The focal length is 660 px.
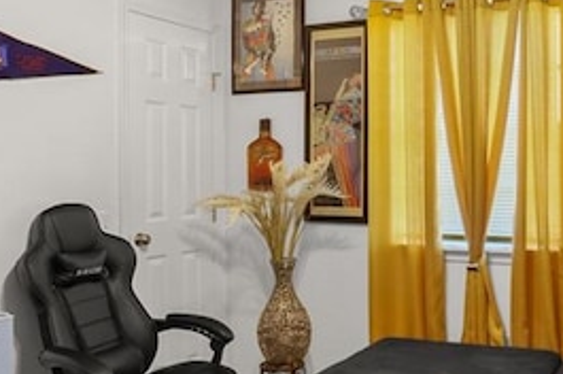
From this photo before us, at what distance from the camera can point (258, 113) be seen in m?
4.21

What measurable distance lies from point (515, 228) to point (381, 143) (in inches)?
34.3

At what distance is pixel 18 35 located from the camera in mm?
3282

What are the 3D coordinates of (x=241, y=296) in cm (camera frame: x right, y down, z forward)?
(-22, 68, 427)

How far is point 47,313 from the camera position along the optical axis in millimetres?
2988

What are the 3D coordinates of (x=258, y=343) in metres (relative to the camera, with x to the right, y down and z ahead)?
(-0.11, 0.92, 4.02)

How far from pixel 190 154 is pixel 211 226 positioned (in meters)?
0.46

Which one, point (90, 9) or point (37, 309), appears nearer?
point (37, 309)

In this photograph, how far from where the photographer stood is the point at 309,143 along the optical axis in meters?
3.98

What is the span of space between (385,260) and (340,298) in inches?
17.4

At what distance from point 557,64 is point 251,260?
2.17m

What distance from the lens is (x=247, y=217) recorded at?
4188 mm

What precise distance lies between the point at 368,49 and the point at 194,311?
186 cm

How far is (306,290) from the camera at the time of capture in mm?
3987

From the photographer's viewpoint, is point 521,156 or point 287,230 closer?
point 521,156

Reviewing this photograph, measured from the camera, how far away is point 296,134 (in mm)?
4065

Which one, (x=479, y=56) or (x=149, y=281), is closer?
(x=479, y=56)

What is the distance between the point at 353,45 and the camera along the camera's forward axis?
381 centimetres

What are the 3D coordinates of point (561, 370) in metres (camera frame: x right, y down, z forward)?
(1.22, 0.81, 2.69)

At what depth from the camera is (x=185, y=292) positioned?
13.5ft

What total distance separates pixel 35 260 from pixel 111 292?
38cm
